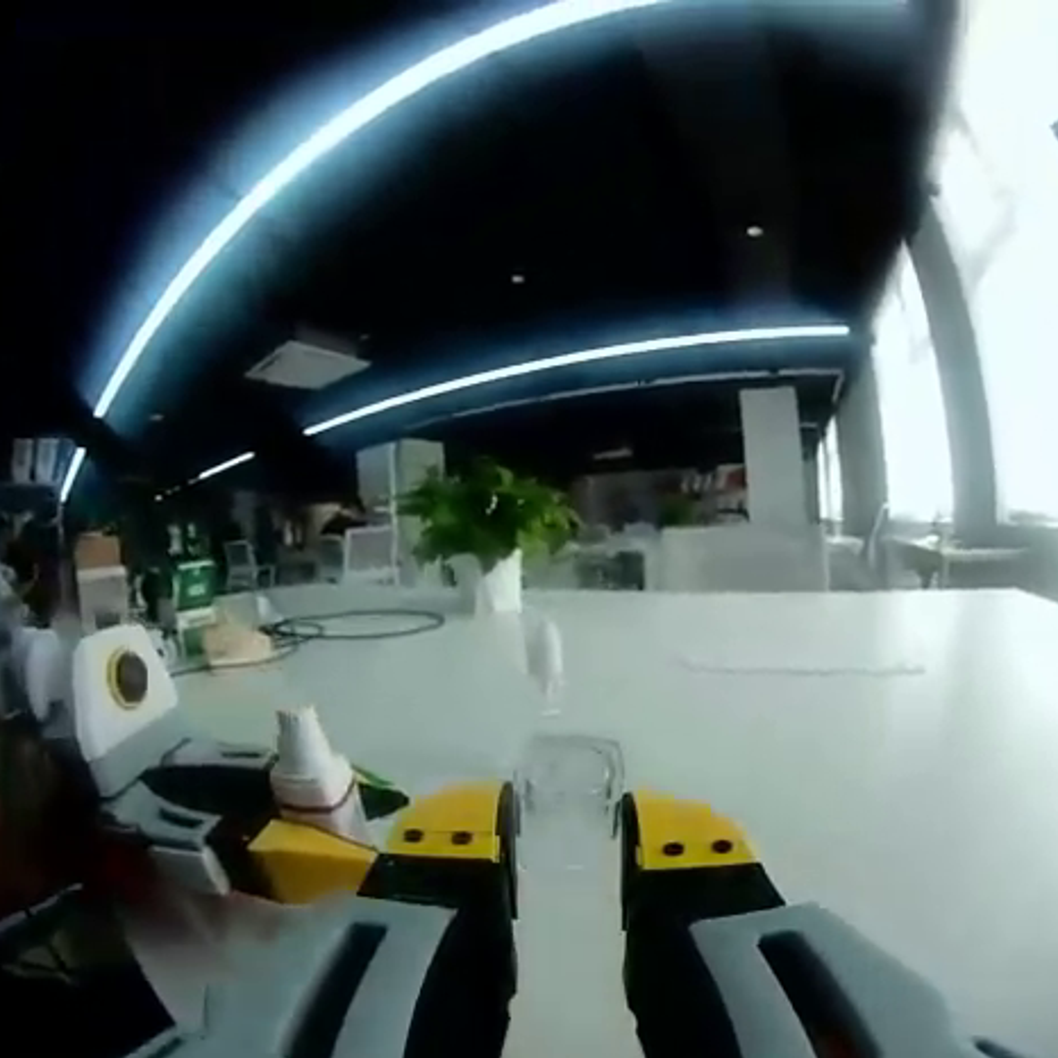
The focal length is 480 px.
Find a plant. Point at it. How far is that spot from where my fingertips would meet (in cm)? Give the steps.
Where the fingertips would meet: at (628, 757), depth ≈ 12.8 cm
Plant: at (482, 511), depth ≈ 90.9 cm
Ahead = object depth − fingertip depth = 90.9 − 12.8 = 78.1 cm
Right of the fingertips ≈ -21.5 cm
Down from the fingertips ≈ -14.9 cm
Total distance = √(ahead² + right² + down²) = √(78.1² + (-21.5)² + (-14.9)²) = 82.4 cm
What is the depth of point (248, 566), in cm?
440.4
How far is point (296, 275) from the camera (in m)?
2.33
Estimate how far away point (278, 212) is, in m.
1.71
